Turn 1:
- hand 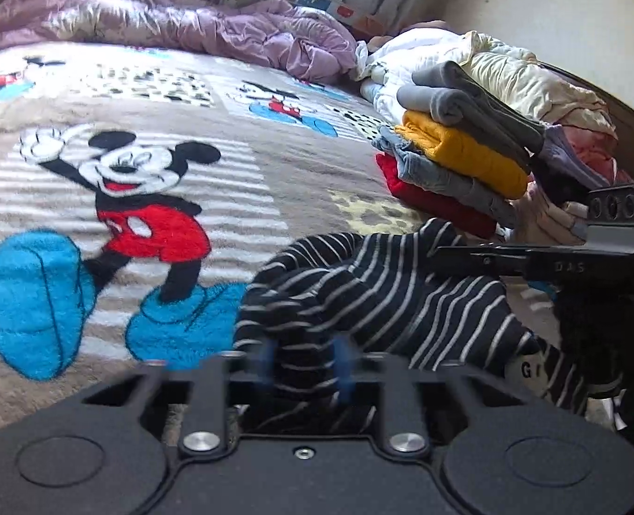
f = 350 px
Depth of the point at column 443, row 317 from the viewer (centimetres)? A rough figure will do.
The point at column 443, row 317 sits about 20 centimeters away.
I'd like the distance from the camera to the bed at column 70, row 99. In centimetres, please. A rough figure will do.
41 centimeters from the camera.
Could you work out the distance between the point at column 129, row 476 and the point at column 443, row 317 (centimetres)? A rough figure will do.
Best guess: 19 centimeters.
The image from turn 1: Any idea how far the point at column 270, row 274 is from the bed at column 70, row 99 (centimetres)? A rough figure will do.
The distance is about 50 centimeters.
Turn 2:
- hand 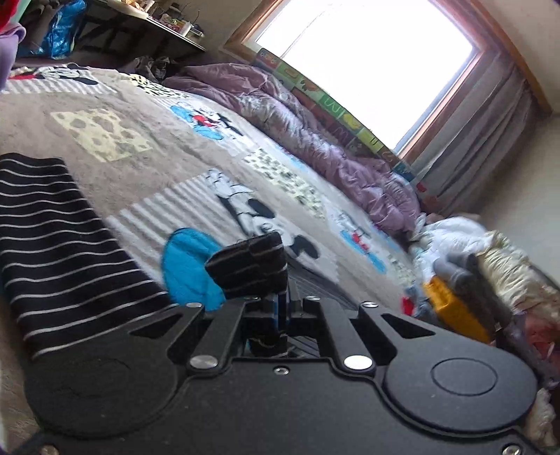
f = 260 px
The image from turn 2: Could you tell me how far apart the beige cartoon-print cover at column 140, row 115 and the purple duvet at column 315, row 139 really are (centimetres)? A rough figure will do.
roughly 109 centimeters
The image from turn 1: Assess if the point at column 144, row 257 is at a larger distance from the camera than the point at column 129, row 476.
Yes
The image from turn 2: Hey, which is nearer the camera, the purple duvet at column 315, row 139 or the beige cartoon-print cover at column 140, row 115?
Closer: the beige cartoon-print cover
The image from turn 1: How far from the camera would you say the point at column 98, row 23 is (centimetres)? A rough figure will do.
About 82 centimeters from the camera.
